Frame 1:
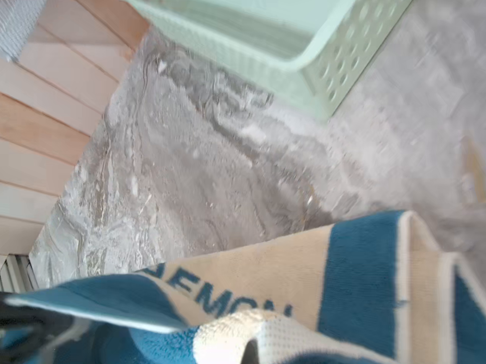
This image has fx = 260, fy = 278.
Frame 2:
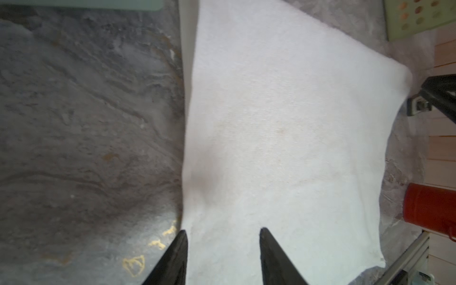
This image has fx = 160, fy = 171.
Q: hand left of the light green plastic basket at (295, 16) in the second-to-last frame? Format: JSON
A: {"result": true}
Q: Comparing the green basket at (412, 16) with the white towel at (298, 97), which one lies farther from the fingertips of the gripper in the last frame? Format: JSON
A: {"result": "green basket"}
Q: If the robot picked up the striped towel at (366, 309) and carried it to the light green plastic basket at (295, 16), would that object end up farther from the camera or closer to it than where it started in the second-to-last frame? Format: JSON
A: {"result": "farther"}
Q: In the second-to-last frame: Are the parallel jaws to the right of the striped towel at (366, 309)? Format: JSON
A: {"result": false}
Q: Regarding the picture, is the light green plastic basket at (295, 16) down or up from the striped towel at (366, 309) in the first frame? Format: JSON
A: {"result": "up"}
